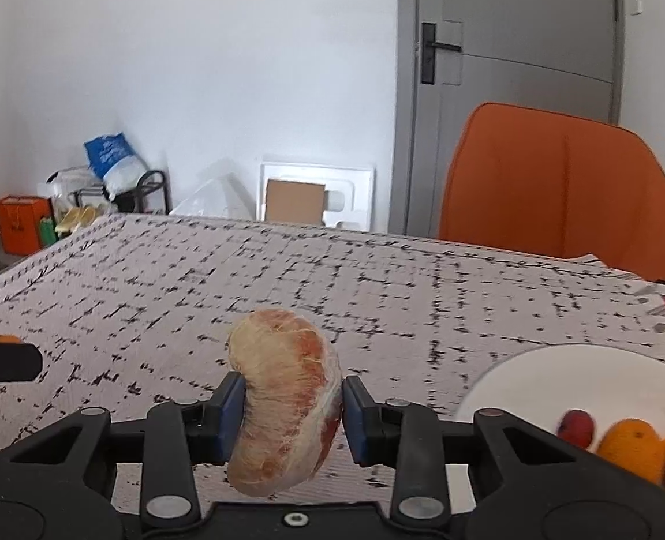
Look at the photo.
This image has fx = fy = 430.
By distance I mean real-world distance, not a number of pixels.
**Any idea how far the point at x=331, y=257 is from the point at x=440, y=79?**
1.30 m.

**I'd like the distance from the camera to the point at x=115, y=5.**
1.54 m.

**What distance separates the point at x=351, y=74 from the point at x=434, y=172?**
0.49 m.

